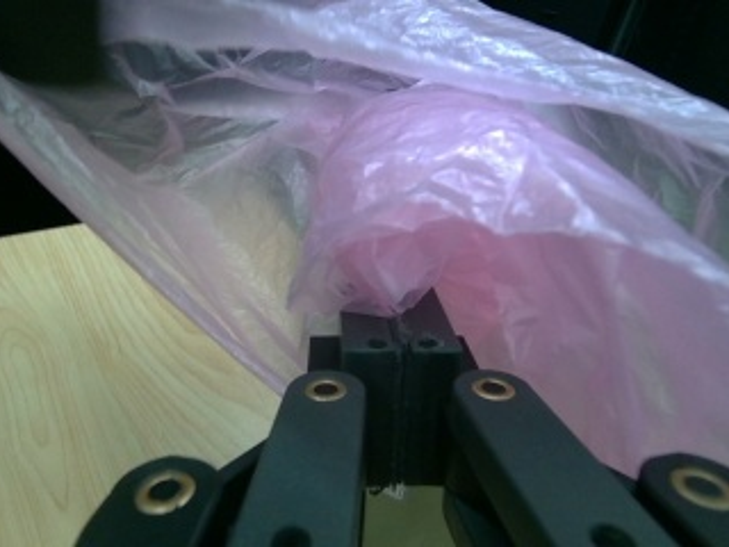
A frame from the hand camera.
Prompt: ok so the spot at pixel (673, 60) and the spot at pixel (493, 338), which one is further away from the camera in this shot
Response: Seen from the camera, of the spot at pixel (673, 60) and the spot at pixel (493, 338) the further one is the spot at pixel (673, 60).

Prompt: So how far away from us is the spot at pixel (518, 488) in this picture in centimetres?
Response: The camera sees the spot at pixel (518, 488) at a depth of 5.2 cm.

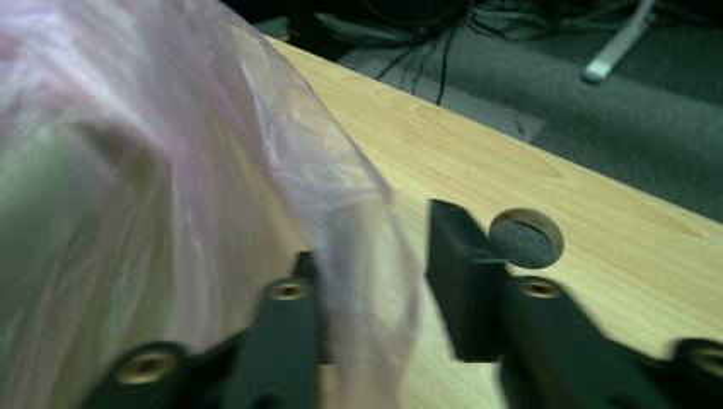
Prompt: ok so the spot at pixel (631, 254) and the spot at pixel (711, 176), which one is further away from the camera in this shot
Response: Seen from the camera, of the spot at pixel (631, 254) and the spot at pixel (711, 176) the further one is the spot at pixel (711, 176).

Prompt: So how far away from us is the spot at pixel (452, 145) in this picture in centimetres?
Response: The camera sees the spot at pixel (452, 145) at a depth of 31.6 cm.

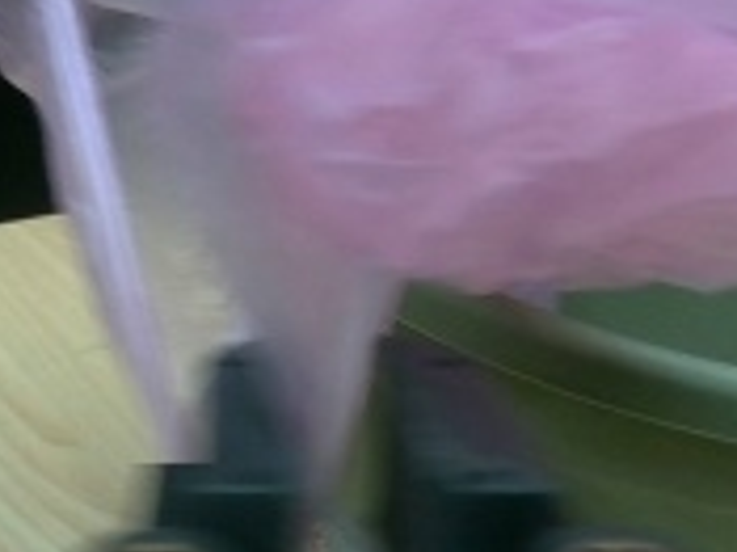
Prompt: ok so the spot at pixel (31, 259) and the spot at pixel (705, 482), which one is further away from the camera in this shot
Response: Seen from the camera, of the spot at pixel (31, 259) and the spot at pixel (705, 482) the further one is the spot at pixel (31, 259).

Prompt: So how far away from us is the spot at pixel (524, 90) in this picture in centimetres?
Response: The camera sees the spot at pixel (524, 90) at a depth of 10.0 cm.

